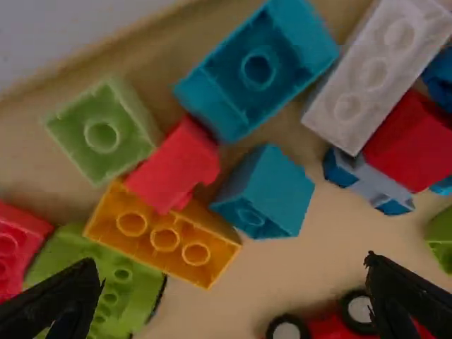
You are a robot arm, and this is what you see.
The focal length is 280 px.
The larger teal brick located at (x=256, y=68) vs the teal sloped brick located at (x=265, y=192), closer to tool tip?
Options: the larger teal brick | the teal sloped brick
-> the teal sloped brick
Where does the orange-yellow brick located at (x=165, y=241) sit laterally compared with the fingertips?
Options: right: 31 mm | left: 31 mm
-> left: 31 mm
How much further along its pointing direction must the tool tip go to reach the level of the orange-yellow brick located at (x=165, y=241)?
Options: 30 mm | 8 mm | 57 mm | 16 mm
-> 30 mm
